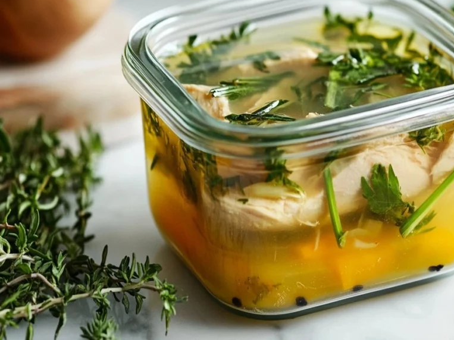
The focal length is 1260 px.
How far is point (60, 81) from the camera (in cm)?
68.3
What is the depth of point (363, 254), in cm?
54.2
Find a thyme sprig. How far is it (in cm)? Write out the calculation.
Pixel: (247, 85)
Opposite edges: (210, 93), (293, 75)
Span in pixels = sqrt((293 - 210)^2 + (93 - 75)^2) = 85 px
Actual span: about 3.8 cm
Distance from the camera = focal length * actual span / span in pixels = 1260 * 3.8 / 85 = 56.3 cm
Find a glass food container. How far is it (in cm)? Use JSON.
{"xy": [318, 140], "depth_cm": 51.1}
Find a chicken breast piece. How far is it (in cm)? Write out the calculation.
Pixel: (310, 179)
Opposite edges: (229, 214), (431, 159)
Span in pixels = sqrt((431 - 229)^2 + (214 - 159)^2) = 209 px
Actual span: about 8.6 cm
Distance from the camera = focal length * actual span / span in pixels = 1260 * 8.6 / 209 = 51.8 cm
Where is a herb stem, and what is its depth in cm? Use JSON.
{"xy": [433, 197], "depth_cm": 54.1}
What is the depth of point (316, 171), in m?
0.522
